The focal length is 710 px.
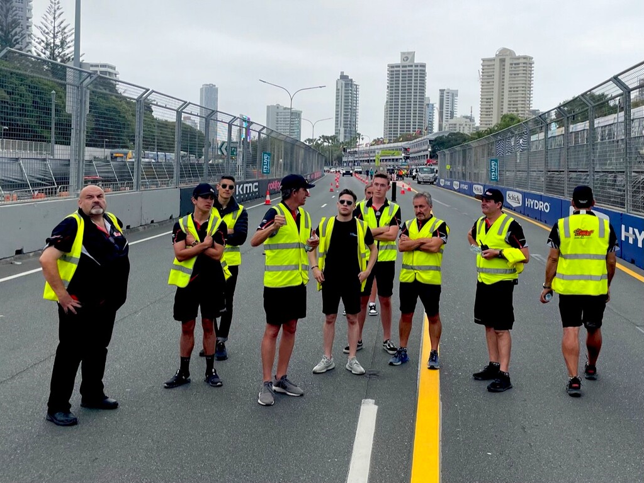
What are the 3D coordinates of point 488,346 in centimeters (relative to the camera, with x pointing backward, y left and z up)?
(-602, -141, -89)

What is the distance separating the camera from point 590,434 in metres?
4.67

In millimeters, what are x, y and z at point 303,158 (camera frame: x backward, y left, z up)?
(-57093, 1471, 6697)

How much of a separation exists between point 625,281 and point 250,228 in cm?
981

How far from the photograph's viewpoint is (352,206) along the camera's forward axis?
19.2ft

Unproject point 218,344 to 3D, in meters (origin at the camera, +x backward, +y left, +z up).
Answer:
(-6.57, 0.96, -0.95)

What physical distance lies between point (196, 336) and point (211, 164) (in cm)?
1883

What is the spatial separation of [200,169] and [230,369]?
18.6 meters

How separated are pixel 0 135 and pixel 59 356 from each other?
8422 millimetres

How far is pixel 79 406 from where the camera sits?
16.7 ft

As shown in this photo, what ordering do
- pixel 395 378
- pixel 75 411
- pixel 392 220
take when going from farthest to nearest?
1. pixel 392 220
2. pixel 395 378
3. pixel 75 411

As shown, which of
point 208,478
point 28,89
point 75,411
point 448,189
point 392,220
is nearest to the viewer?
point 208,478

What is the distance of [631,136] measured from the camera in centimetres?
1421

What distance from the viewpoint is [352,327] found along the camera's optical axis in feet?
19.6

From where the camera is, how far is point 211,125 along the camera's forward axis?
24.7 meters

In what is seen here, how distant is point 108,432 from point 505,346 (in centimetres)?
312

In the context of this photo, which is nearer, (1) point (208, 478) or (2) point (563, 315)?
(1) point (208, 478)

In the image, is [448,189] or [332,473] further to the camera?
[448,189]

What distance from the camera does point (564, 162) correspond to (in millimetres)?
20863

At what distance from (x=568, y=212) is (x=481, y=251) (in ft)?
45.9

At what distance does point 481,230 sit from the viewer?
5.97 m

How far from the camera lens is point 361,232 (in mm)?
5969

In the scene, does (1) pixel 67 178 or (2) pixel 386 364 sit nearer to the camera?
(2) pixel 386 364
